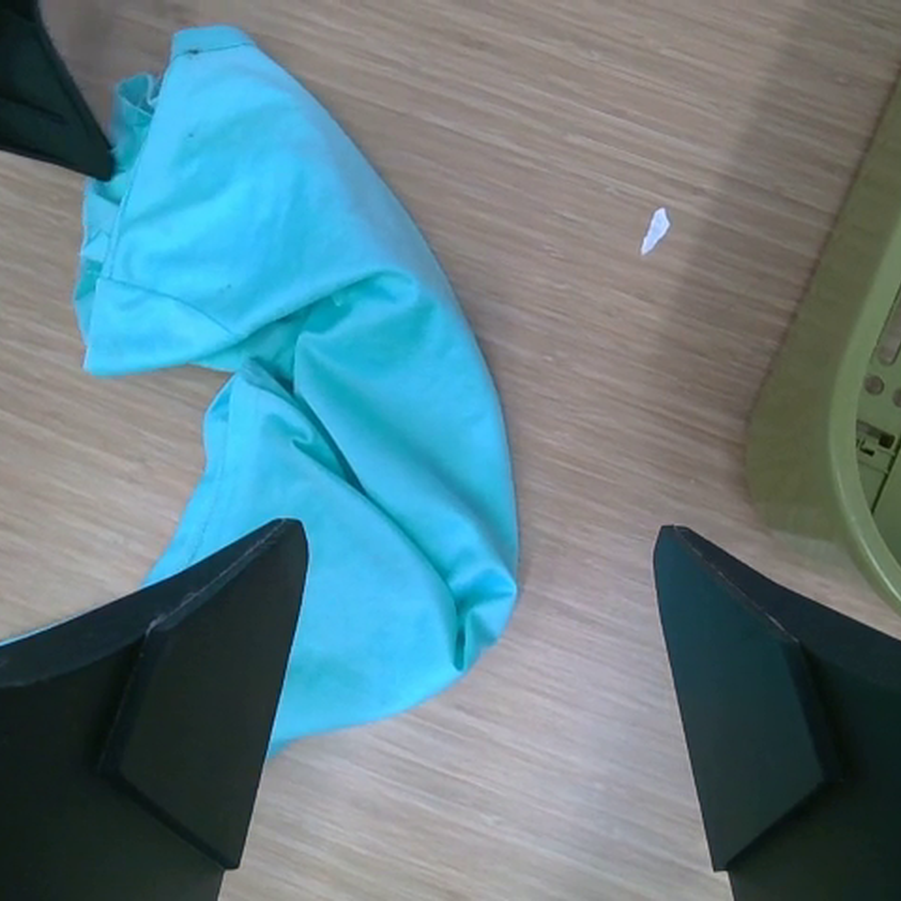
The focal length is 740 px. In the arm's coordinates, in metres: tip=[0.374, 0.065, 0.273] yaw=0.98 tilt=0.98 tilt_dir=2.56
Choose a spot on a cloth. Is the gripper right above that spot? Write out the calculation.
Cloth: at (250, 252)
Where the gripper would land: (491, 532)
Offset right in the picture: about -0.123 m
Offset up in the picture: about 0.140 m
Picture right, in the arm's axes = (cos(yaw), sin(yaw)) = (cos(0.98), sin(0.98)) = (0.557, 0.830)
Picture up, in the arm's axes = (-sin(yaw), cos(yaw)) = (-0.830, 0.557)
Move = offset right * picture right + offset up * picture up = -0.123 * (0.557, 0.830) + 0.140 * (-0.830, 0.557) = (-0.185, -0.024) m
Target = tip + move = (0.374, 0.065) + (-0.185, -0.024) = (0.189, 0.041) m
Distance to move = sqrt((-0.185)^2 + (-0.024)^2) = 0.187 m
Lined up (within 0.02 m)? 0.187 >= 0.02, so no
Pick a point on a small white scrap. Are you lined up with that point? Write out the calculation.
Small white scrap: at (659, 226)
Where the gripper would land: (491, 532)
Offset right in the picture: about 0.094 m
Offset up in the picture: about 0.172 m
Picture right, in the arm's axes = (cos(yaw), sin(yaw)) = (cos(0.98), sin(0.98)) = (0.557, 0.830)
Picture up, in the arm's axes = (-sin(yaw), cos(yaw)) = (-0.830, 0.557)
Move = offset right * picture right + offset up * picture up = 0.094 * (0.557, 0.830) + 0.172 * (-0.830, 0.557) = (-0.090, 0.174) m
Target = tip + move = (0.374, 0.065) + (-0.090, 0.174) = (0.284, 0.239) m
Distance to move = sqrt((-0.090)^2 + 0.174^2) = 0.196 m
Lined up (within 0.02 m)? 0.196 >= 0.02, so no
